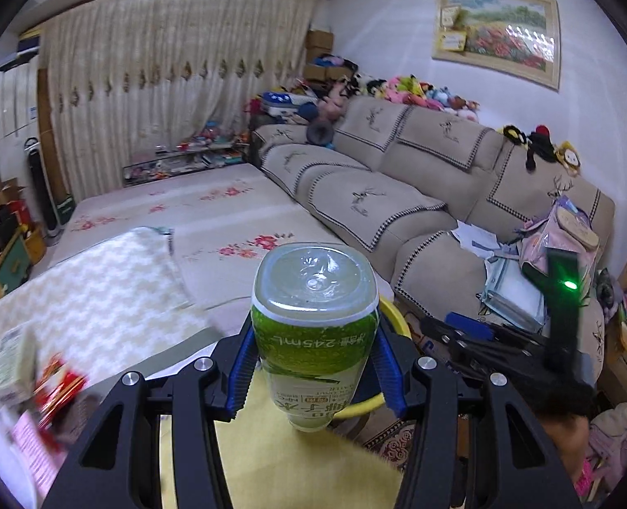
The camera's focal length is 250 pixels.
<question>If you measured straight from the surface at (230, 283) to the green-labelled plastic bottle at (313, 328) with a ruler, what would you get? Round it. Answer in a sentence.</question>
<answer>A straight line from the surface at (230, 283) to the green-labelled plastic bottle at (313, 328) would be 102 cm long.</answer>
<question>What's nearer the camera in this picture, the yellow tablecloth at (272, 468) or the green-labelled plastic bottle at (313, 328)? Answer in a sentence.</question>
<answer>Between the yellow tablecloth at (272, 468) and the green-labelled plastic bottle at (313, 328), the one closer to the camera is the green-labelled plastic bottle.</answer>
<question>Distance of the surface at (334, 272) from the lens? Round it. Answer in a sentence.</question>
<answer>From where the picture was taken, the surface at (334, 272) is about 10 cm away.</answer>
